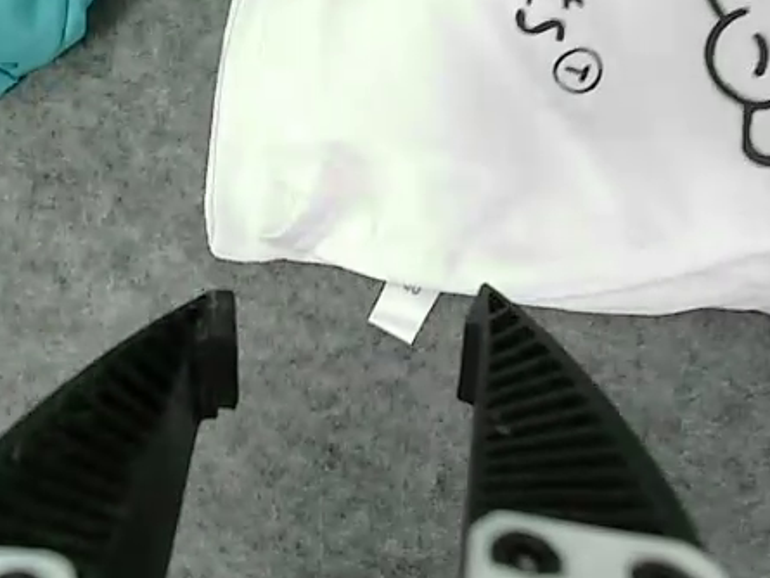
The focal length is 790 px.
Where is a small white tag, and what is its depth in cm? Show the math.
Position in the image: (400, 310)
Opposite edges: (379, 294), (425, 319)
Size in pixels = √((425 − 379)² + (319 − 294)²) = 52 px
Actual size ≈ 1.6 cm
Depth = focal length × actual size / size in pixels = 790 × 1.6 / 52 = 24.3 cm
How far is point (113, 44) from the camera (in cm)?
21.2
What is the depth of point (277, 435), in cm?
24.7
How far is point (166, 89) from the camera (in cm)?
21.5
